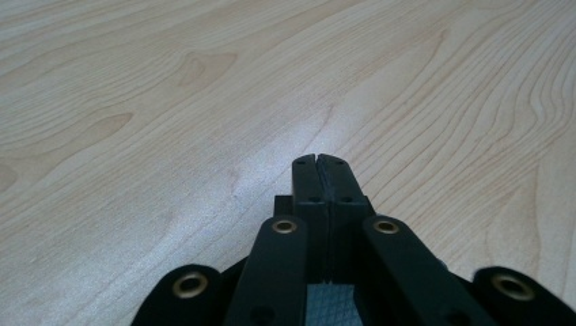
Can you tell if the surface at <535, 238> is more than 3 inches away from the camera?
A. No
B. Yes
B
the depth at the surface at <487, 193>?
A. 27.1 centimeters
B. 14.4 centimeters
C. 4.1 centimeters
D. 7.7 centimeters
B
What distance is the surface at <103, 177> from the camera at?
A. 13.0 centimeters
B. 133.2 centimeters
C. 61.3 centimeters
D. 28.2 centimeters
A
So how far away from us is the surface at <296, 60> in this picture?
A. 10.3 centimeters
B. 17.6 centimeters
B
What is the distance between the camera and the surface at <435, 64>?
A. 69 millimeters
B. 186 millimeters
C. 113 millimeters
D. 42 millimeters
B
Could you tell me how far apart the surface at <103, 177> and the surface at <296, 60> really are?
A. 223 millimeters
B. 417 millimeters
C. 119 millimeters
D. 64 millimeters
C
